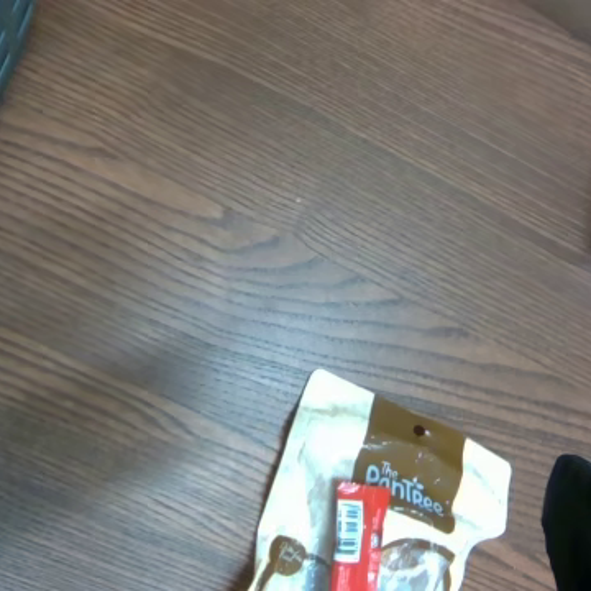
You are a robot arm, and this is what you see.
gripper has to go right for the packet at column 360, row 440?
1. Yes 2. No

1. Yes

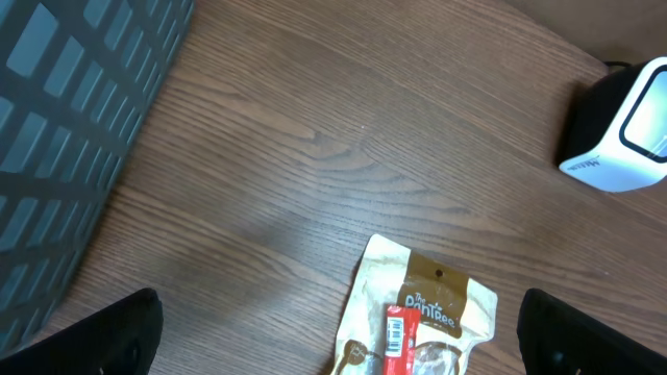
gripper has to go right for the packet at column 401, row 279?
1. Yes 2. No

1. Yes

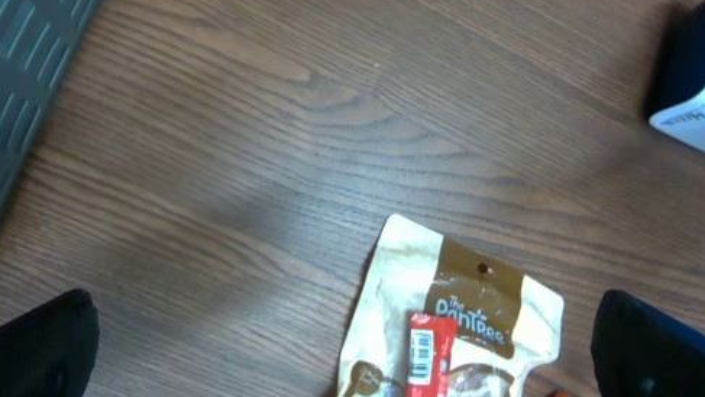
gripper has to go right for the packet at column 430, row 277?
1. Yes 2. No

1. Yes

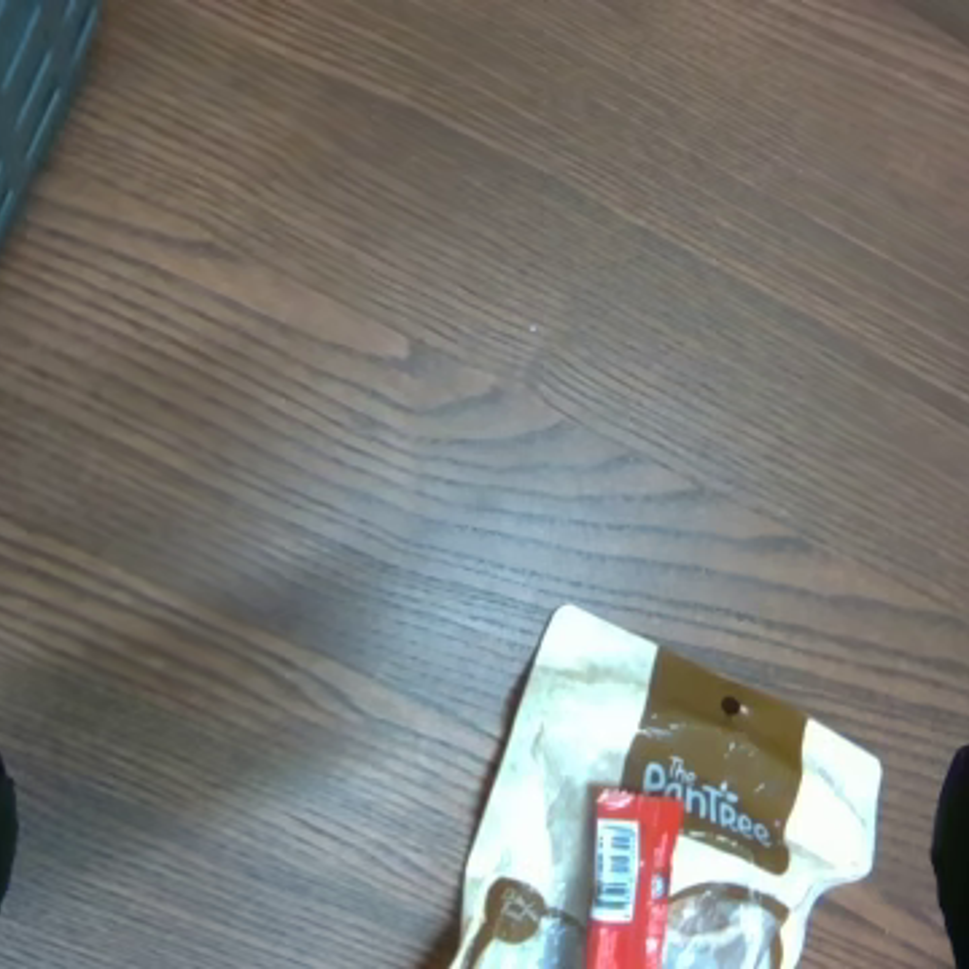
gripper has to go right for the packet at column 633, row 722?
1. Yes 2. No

1. Yes

